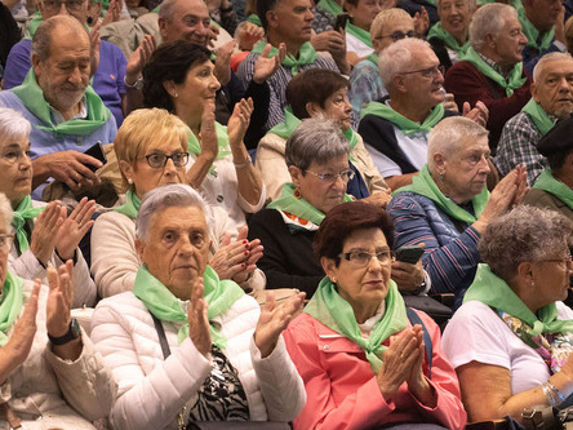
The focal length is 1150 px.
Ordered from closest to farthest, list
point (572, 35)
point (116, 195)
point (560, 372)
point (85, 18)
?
point (560, 372) → point (116, 195) → point (85, 18) → point (572, 35)

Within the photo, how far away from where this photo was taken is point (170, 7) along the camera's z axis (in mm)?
5411

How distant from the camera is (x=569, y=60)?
568 cm

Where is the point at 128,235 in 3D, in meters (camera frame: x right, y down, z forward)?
(-0.52, 0.07, 3.78)

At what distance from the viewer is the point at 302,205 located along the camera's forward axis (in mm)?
4252

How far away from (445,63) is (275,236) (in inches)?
124

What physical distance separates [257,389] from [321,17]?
174 inches

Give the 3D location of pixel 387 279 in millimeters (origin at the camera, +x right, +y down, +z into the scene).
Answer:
(304, 194, 3449)

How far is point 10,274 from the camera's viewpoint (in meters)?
2.95

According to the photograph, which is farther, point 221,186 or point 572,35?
point 572,35

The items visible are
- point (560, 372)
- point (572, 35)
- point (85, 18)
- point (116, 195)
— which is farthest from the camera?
point (572, 35)

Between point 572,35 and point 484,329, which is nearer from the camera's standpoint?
point 484,329

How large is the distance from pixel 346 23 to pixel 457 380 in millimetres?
3956

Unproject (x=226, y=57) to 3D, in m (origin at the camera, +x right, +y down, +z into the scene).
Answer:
(-0.27, -0.71, 5.16)

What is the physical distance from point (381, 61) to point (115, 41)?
1380 millimetres

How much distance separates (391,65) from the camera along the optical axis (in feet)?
18.2

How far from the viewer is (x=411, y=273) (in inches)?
157

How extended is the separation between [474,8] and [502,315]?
399cm

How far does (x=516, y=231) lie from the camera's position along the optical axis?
3651mm

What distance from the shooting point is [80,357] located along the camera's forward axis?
2.70 m

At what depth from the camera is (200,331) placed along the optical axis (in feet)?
9.11

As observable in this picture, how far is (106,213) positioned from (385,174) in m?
1.85
